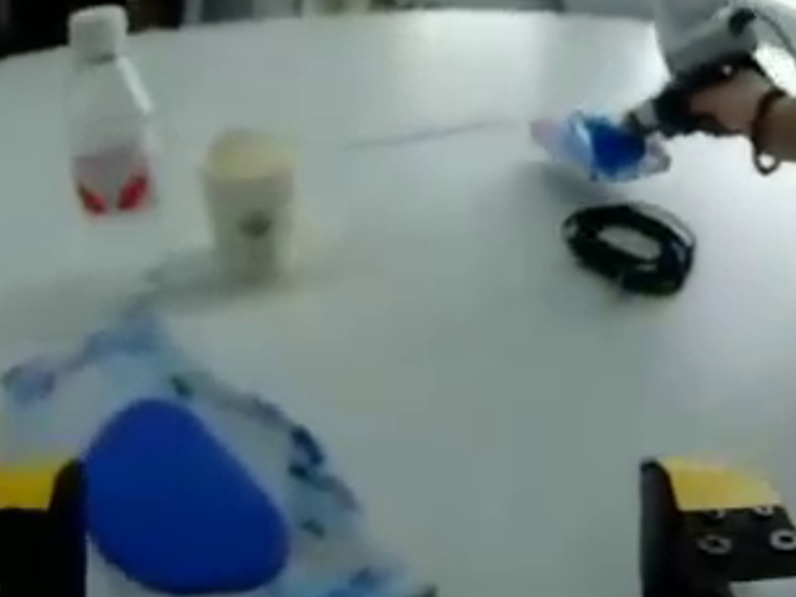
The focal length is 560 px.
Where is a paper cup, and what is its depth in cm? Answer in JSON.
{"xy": [247, 202], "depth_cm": 31.7}
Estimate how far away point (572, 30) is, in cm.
112.5
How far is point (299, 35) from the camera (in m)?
0.911
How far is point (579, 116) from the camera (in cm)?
45.5
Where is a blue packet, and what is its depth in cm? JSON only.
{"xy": [216, 522], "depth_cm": 19.5}
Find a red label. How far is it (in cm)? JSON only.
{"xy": [113, 179], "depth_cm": 28.2}
